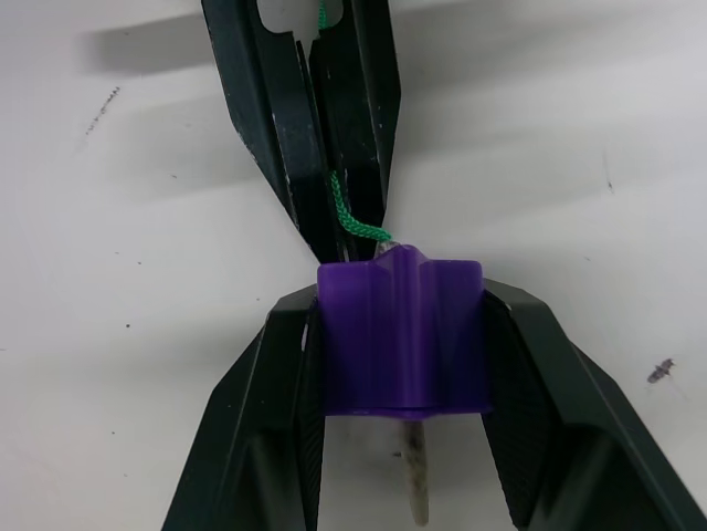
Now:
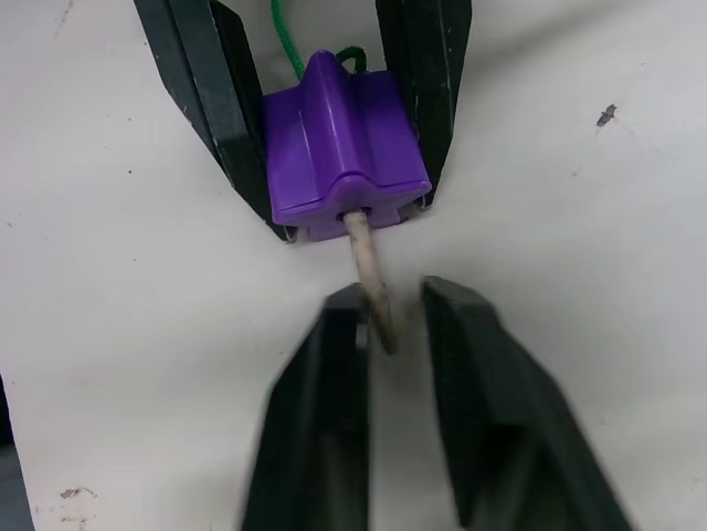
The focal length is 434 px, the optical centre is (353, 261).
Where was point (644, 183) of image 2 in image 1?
[689, 461]
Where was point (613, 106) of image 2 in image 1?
[670, 361]
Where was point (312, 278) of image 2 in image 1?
hidden
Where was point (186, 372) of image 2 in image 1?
out of view
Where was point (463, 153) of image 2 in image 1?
hidden
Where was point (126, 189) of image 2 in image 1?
[118, 344]
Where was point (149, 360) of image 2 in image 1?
out of view
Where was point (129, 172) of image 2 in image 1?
[126, 323]
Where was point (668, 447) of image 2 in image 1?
out of view
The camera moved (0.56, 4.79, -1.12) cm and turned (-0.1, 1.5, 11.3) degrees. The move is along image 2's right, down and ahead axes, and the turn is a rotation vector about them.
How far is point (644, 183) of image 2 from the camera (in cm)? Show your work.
Match in image 1: (689, 461)
Lens distortion: too large to triangulate
Depth: about 10.6 cm
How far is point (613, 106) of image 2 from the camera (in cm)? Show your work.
Match in image 1: (670, 361)
Lens distortion: too large to triangulate
Depth: about 11.0 cm
